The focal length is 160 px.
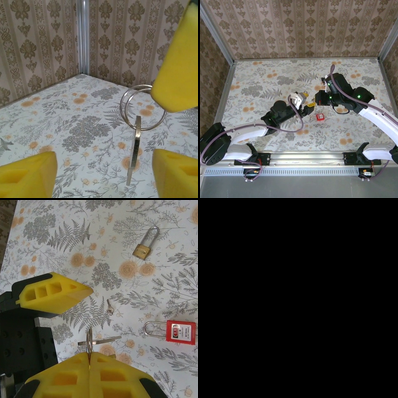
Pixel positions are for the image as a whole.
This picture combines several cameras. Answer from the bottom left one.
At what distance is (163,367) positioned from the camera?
315mm

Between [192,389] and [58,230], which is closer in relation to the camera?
[192,389]

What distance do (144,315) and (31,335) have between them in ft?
0.80

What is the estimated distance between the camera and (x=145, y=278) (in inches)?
13.75

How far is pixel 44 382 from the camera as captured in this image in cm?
6.0

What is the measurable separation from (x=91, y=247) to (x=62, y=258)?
0.319 feet

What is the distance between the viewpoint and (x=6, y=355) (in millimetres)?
129

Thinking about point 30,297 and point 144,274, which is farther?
point 144,274

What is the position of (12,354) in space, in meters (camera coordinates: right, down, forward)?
(-0.075, 0.048, 0.133)

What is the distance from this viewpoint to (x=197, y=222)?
31.9 cm

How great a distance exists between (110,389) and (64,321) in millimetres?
385

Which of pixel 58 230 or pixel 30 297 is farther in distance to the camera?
pixel 58 230

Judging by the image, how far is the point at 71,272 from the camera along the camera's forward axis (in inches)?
17.33

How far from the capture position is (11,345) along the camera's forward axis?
0.446 ft

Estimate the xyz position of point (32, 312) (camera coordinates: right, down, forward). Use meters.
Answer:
(-0.065, 0.014, 0.155)

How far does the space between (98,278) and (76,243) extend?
0.13 meters

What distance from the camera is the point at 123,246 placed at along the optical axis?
0.38 meters

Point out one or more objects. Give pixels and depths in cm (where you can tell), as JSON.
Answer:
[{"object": "brass padlock", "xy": [144, 245], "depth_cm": 35.8}, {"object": "small loose key", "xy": [110, 307], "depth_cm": 37.6}, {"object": "red padlock", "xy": [176, 332], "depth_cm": 29.4}, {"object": "thin metal ring", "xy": [89, 344]}]
